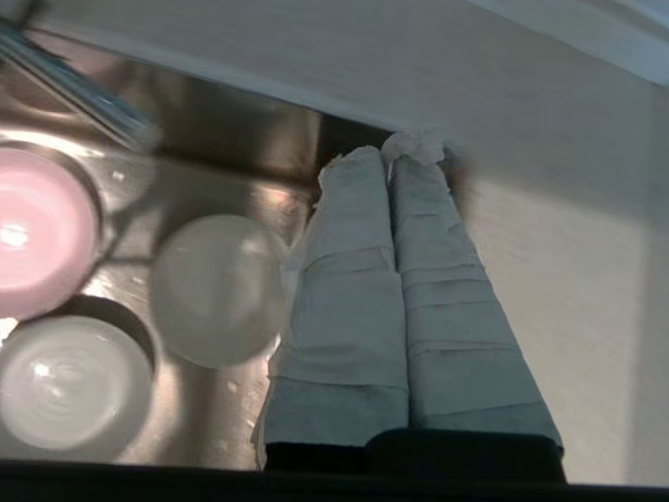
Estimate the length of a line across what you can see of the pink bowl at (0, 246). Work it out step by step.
Physical size ≈ 12.5 cm
Edge pixels: (0, 148), (0, 317)
Size in pixels = 317 - 148 = 169 px
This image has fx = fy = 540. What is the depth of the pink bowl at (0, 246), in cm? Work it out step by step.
Depth = focal length × physical size / size in pixels = 540 × 12.5 / 169 = 39.9 cm
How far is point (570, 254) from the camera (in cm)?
36.3
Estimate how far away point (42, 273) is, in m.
0.410
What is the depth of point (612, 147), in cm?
38.9
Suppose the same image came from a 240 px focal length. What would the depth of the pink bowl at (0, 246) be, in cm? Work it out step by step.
Depth = focal length × physical size / size in pixels = 240 × 12.5 / 169 = 17.8 cm
